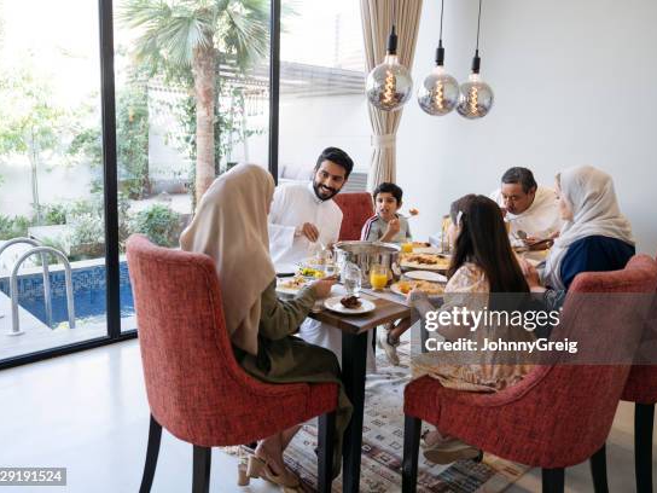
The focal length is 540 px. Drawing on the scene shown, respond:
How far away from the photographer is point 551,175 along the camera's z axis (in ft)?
13.2

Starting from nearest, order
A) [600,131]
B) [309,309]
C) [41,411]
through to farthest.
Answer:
[309,309] < [41,411] < [600,131]

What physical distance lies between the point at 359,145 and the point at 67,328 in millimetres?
2884

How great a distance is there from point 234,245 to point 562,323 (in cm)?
92

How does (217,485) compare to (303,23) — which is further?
(303,23)

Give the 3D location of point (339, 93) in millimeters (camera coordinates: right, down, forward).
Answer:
(101, -1335, 4714)

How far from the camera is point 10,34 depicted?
9.38ft

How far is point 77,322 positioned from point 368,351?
6.20 feet

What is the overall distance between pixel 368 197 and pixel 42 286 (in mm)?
2058

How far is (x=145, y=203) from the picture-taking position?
11.4 ft

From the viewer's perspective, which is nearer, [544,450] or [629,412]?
[544,450]

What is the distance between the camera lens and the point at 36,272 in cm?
317

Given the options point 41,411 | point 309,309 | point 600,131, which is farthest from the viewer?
point 600,131

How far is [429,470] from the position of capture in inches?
84.7

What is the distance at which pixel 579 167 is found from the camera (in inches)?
88.6

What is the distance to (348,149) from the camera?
4997mm

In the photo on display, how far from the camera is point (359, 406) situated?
1827mm

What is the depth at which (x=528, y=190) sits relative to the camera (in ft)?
10.2

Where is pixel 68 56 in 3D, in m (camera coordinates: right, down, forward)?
(-1.45, -1.06, 3.06)

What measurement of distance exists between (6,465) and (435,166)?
3747mm

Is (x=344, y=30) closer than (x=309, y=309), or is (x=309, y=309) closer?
(x=309, y=309)

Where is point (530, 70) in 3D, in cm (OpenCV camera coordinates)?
(154, -134, 406)

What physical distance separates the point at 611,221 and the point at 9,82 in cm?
301
